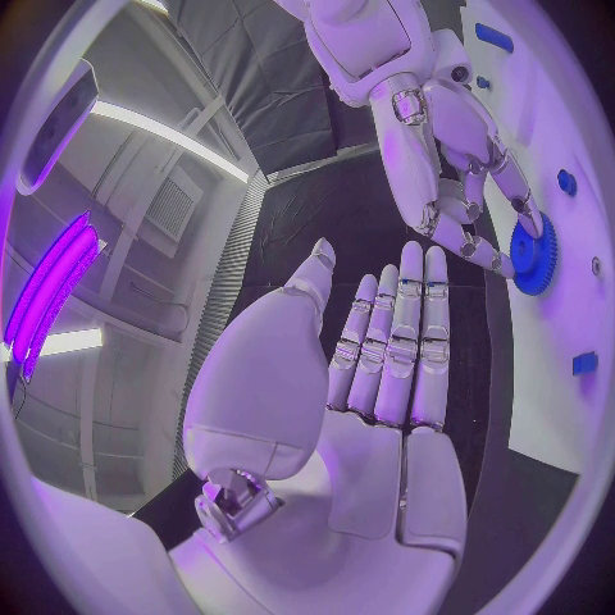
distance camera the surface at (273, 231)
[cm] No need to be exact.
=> Around 115 cm.
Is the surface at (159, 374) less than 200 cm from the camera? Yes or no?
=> Yes.
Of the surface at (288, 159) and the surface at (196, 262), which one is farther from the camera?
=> The surface at (196, 262).
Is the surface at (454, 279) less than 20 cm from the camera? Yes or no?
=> No.
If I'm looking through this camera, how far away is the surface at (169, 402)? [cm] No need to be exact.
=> Around 109 cm.
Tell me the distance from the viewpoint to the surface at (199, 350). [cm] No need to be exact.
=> Around 119 cm.
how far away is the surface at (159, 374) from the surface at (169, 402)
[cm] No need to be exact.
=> Around 22 cm.
